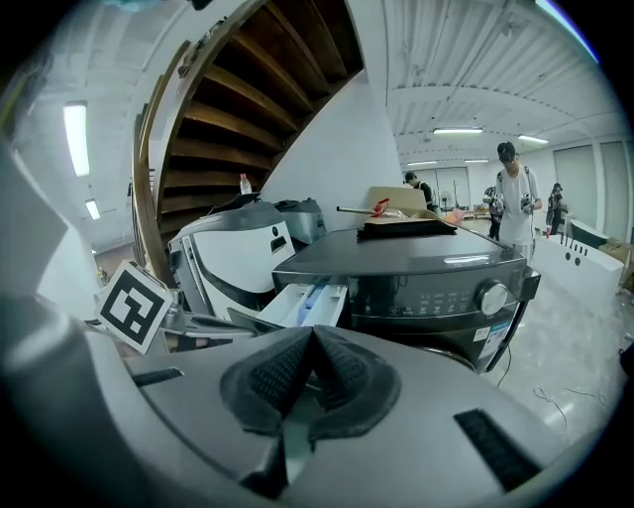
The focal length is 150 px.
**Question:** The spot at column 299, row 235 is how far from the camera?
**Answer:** 128.7 centimetres

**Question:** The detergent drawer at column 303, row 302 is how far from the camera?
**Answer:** 31.7 centimetres

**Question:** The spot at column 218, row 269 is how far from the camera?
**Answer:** 58.4 centimetres

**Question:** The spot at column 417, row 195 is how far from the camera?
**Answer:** 130.6 centimetres

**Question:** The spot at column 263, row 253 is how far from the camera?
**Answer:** 66.3 centimetres

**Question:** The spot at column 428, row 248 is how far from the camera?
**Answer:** 31.5 centimetres

